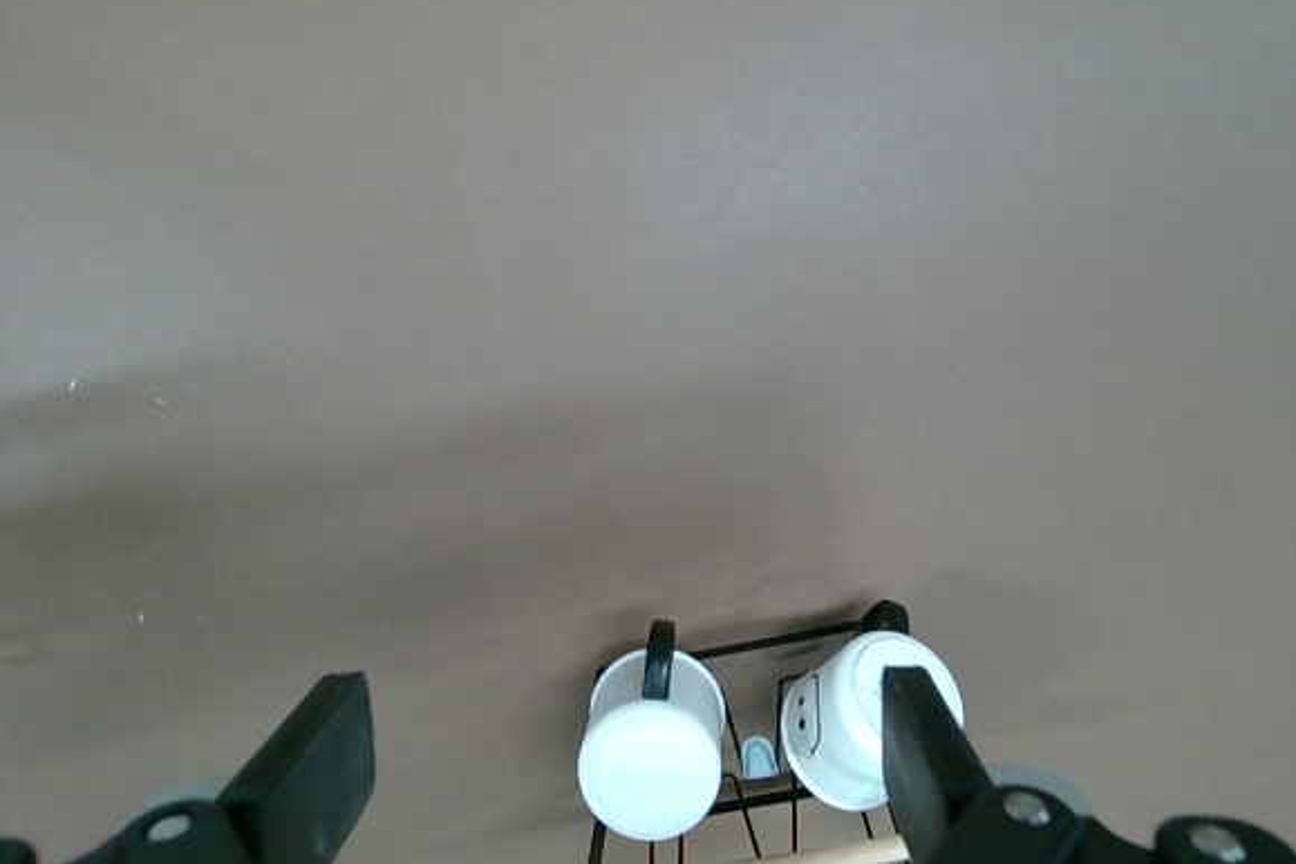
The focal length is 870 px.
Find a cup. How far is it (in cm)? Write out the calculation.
Location: (648, 766)
Endpoints: (589, 726), (719, 735)
Size in pixels = sqrt((719 - 589)^2 + (735 - 726)^2) = 130 px
True size ≈ 8.0 cm
Depth = focal length * true size / size in pixels = 870 * 8.0 / 130 = 53.5 cm
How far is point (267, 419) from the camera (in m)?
0.643
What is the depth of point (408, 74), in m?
0.607
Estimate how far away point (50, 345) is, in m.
0.635
